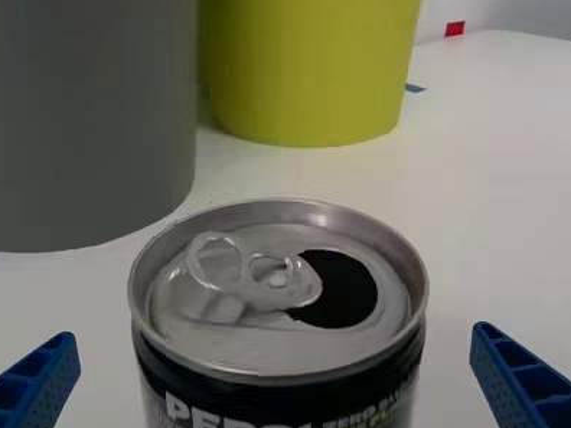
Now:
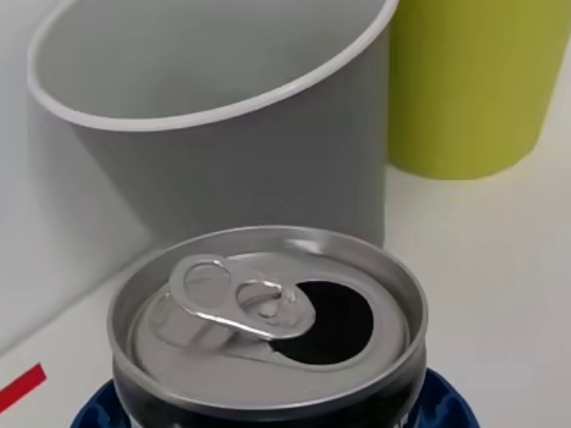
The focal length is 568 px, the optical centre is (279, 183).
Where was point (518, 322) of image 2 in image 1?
hidden
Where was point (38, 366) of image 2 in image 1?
out of view
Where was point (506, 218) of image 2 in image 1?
[350, 172]
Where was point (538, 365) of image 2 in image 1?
hidden
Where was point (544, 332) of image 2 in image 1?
hidden
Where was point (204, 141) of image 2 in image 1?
out of view
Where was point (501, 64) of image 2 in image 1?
out of view
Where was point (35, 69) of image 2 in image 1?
out of view
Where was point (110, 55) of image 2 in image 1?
out of view
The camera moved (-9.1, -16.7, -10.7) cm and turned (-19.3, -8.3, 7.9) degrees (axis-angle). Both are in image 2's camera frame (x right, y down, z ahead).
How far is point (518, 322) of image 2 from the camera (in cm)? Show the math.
In image 1: hidden, so can't triangulate
Depth by eye ≈ 38.4 cm
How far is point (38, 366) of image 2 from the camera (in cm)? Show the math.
In image 1: out of view, so can't triangulate
Depth by eye ≈ 43.8 cm
